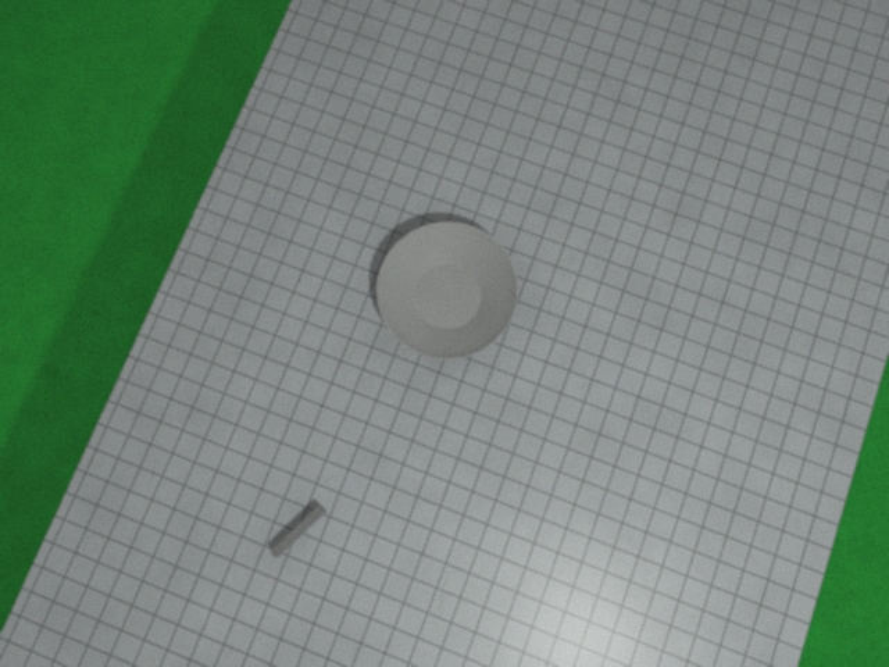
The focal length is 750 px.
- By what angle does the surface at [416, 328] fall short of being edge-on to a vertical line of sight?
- 52 deg.
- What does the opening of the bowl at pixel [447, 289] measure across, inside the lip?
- 5.5 inches.
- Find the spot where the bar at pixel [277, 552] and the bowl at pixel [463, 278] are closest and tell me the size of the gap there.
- 7.1 inches.
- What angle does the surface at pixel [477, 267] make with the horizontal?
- 36 deg.
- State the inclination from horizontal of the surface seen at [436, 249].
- 38 deg.
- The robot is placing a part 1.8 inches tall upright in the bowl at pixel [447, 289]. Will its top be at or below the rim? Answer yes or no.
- No.
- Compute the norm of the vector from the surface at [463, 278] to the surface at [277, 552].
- 13.1 inches.
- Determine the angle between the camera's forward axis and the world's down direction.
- 10 deg.
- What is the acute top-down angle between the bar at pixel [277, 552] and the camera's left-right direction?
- 44 deg.
